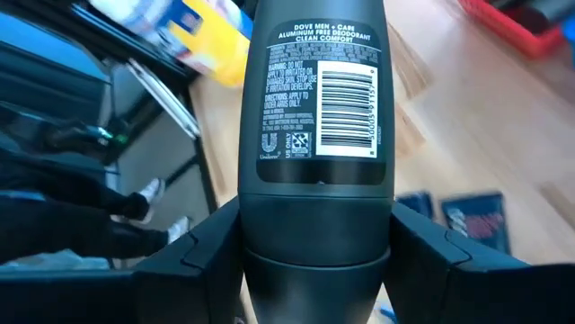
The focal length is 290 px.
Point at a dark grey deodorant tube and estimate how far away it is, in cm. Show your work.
Pixel: (320, 117)
Endpoints: (240, 162), (393, 162)
Apparent span = 393 - 240 = 153 px
Physical span ≈ 4.2 cm
Distance from the camera = focal length * physical span / apparent span = 290 * 4.2 / 153 = 8.0 cm
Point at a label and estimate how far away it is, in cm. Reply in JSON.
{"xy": [292, 99], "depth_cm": 7.4}
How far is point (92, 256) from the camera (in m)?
1.46
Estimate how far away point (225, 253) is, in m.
0.07
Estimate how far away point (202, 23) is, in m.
0.34
